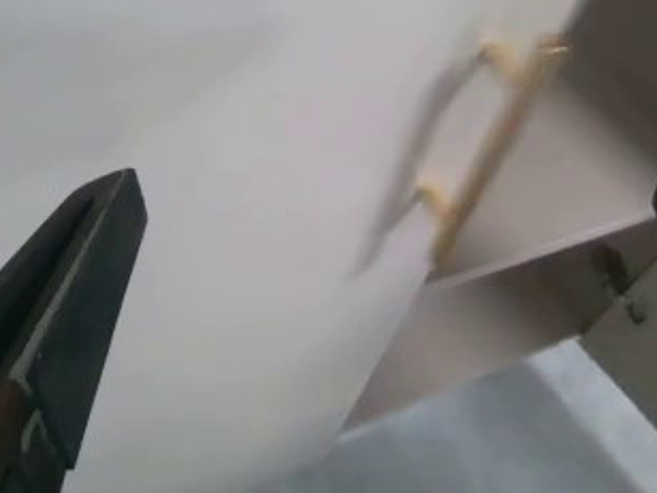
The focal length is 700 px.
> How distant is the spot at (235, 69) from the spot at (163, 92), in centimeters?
2.5 centimeters
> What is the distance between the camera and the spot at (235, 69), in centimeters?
23.6 centimeters
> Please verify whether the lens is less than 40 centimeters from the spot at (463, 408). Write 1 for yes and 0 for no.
0
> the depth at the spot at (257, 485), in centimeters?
77.5 centimeters
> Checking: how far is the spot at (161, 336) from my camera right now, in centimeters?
37.4 centimeters
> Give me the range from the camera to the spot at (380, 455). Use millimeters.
837 millimeters
